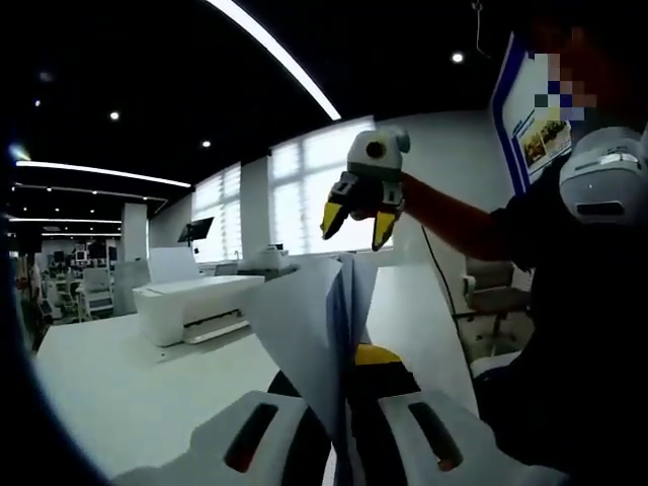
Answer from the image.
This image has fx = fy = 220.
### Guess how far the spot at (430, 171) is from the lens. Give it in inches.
90.1

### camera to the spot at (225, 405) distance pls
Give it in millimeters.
209

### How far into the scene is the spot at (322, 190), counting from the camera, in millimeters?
2813

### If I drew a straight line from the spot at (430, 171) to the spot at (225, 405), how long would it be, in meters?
2.667

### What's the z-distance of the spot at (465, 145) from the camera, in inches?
83.3

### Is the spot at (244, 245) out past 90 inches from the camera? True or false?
True

